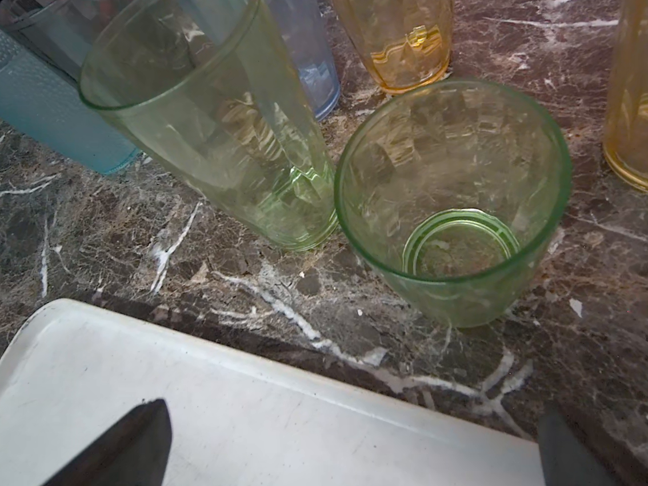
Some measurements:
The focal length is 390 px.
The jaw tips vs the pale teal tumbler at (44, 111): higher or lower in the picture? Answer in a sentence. The jaw tips are lower in the picture.
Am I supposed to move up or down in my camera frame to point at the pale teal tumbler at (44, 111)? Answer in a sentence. Going by the hand-eye camera, the hand must shift toward the pale teal tumbler at (44, 111) up.
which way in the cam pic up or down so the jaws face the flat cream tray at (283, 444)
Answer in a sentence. From the wrist cam's viewpoint, getting the tool on the flat cream tray at (283, 444) means going down.
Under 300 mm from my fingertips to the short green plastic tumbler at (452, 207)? Yes.
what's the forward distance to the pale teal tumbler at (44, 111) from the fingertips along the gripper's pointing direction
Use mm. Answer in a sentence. Ignoring sideways offset, the pale teal tumbler at (44, 111) is ahead of the fingertips along the gripper's axis by 226 mm.
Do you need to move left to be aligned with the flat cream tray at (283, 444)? Yes.
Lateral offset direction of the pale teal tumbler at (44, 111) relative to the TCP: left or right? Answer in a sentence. In the photo, the pale teal tumbler at (44, 111) is found to the left of the gripper.
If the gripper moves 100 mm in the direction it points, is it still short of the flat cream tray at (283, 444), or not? No.
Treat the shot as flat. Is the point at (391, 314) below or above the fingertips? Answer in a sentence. In the shot, the point at (391, 314) is above the fingertips.
